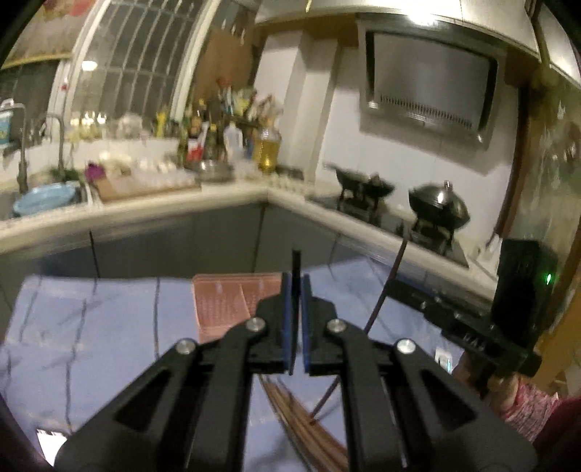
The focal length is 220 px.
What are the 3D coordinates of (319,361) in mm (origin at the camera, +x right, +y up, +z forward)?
(8, -44, 66)

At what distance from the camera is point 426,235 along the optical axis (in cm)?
86.2

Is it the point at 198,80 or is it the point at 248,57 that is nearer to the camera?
the point at 198,80

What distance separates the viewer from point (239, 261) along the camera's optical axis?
1020 millimetres

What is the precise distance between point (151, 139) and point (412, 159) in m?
1.400

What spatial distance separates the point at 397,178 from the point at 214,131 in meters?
1.035

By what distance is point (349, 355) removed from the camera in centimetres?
6.4

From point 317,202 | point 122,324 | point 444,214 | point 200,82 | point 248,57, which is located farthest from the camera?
point 248,57

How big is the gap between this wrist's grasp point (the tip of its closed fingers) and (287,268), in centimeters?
90.1

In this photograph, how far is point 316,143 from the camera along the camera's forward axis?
131.6 centimetres

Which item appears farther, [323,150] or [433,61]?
[323,150]

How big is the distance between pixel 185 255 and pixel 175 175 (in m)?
0.298

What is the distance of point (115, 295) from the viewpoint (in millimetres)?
339

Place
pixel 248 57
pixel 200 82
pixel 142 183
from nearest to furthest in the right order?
pixel 142 183 → pixel 200 82 → pixel 248 57

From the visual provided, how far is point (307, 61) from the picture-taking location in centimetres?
115.7

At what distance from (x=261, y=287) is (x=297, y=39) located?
145.5 cm

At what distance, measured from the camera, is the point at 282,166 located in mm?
1291

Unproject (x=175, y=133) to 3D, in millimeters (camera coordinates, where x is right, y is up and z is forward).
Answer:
(-644, 521, 1016)

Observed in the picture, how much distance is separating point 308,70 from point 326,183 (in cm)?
77.1

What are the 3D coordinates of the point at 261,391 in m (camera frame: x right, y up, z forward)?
(-0.050, -0.252, 0.280)

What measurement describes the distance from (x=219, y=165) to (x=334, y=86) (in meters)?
0.886

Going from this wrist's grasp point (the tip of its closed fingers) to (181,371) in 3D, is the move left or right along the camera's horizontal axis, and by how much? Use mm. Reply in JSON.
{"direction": "left", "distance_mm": 34}

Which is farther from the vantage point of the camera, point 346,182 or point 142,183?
point 346,182

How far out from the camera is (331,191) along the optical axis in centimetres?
122.7

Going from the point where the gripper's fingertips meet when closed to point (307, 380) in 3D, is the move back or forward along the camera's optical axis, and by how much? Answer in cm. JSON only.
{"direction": "forward", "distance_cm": 18.7}

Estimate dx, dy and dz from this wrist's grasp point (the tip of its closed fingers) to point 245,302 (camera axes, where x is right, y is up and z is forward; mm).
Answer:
(-81, -86, 222)

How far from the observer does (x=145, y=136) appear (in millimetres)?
885
